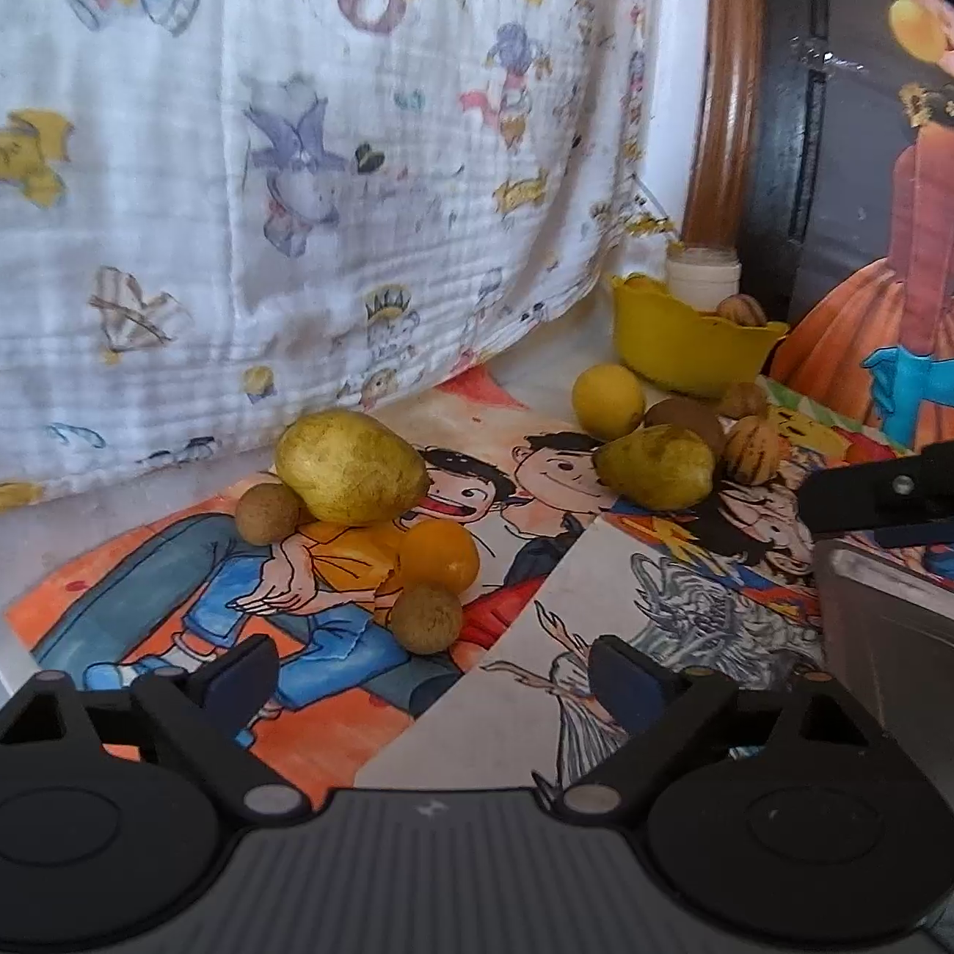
For the yellow-green fruit near x=356, y=475, the width is 0.06 m.
Of the white cartoon-print cloth near x=132, y=236 and the white jar, the camera is closer to the white cartoon-print cloth.
